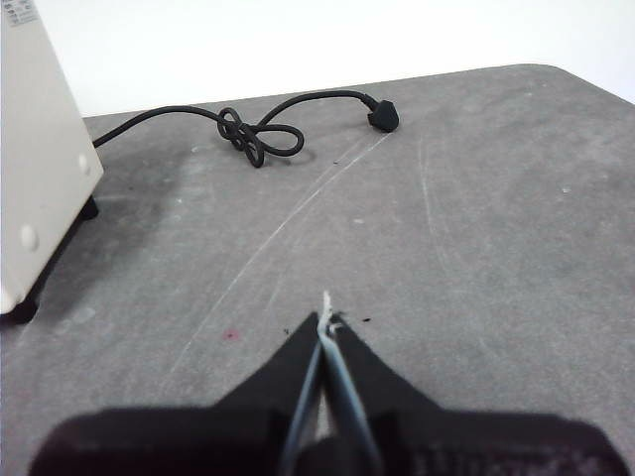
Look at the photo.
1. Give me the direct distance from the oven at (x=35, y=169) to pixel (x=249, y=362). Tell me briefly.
My estimate is 21.3 centimetres.
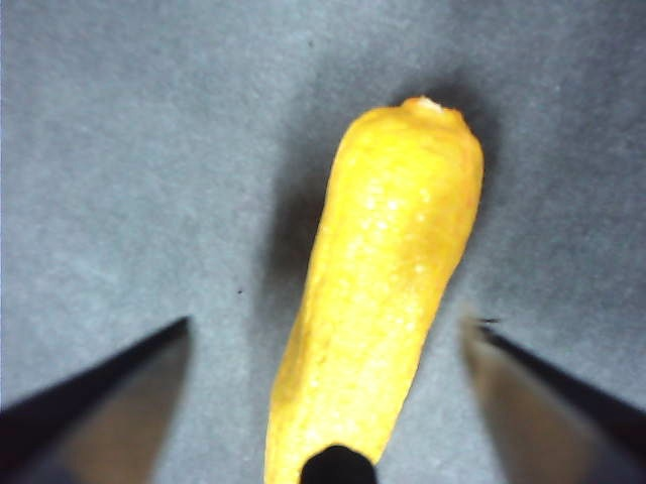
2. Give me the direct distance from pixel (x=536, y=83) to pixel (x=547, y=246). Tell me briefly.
My estimate is 5.0 centimetres.
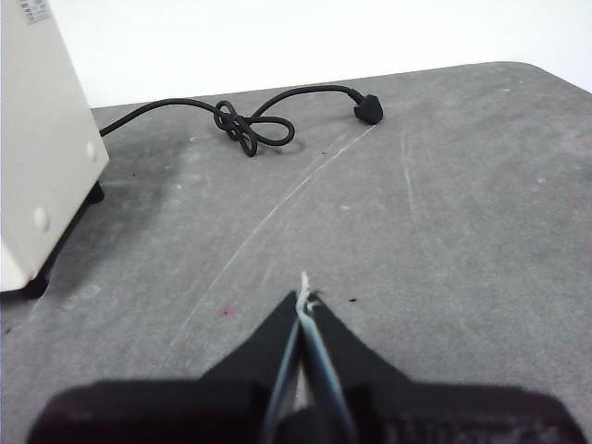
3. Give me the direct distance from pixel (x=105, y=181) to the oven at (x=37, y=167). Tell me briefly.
My estimate is 15.8 centimetres.
